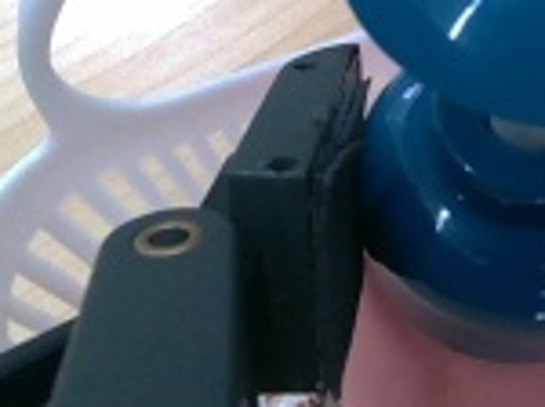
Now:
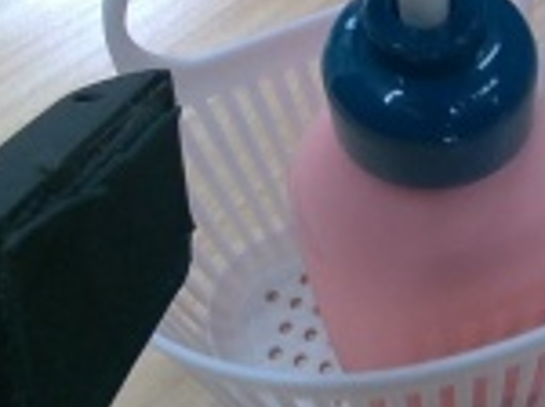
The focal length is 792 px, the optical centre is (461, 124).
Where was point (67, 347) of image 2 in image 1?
on the gripper
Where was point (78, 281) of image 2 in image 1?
on the gripper
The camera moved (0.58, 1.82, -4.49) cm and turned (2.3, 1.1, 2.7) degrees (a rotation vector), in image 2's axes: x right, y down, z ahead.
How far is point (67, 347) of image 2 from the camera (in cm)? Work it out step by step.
Same point in image 1: it moves with the camera, so can't triangulate
Depth by eye ≈ 7.3 cm
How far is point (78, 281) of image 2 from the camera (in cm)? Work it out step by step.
Same point in image 1: it moves with the camera, so can't triangulate
Depth by eye ≈ 7.4 cm
